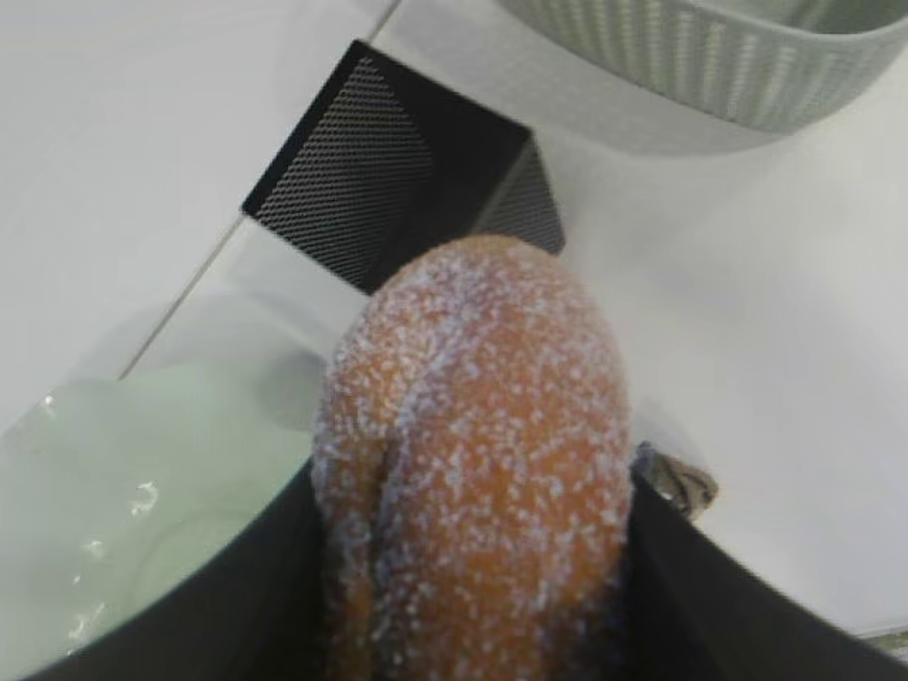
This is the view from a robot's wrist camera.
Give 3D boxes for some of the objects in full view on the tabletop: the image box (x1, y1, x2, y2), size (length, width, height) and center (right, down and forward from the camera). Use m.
1. black mesh box: [243, 43, 565, 294]; [0.075, 0.070, 0.108]; [-0.009, -0.044, 0.272] m

